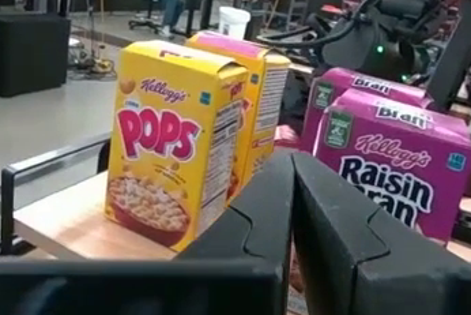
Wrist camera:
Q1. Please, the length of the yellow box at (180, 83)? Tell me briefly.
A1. Approximately 13.1 cm.

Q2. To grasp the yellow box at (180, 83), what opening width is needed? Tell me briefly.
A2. Approximately 8.2 cm.

